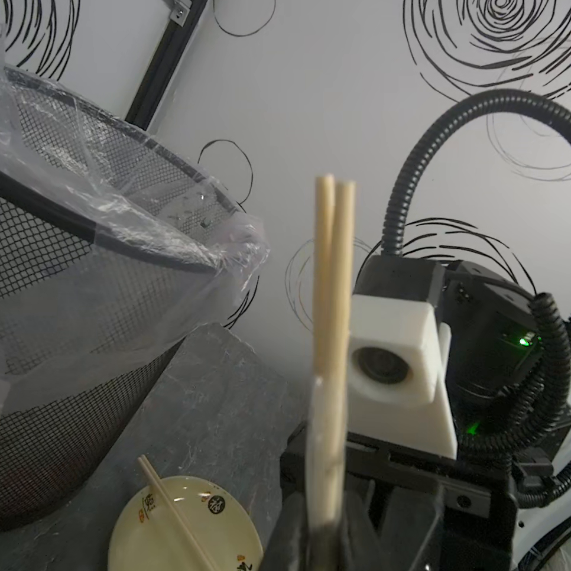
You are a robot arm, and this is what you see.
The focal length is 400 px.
### You're trying to reach the bare stick at column 144, row 462. Move left or right?
left

### Give the along-axis distance from the fingertip plane to the bare stick at column 144, row 462.
22.2 cm

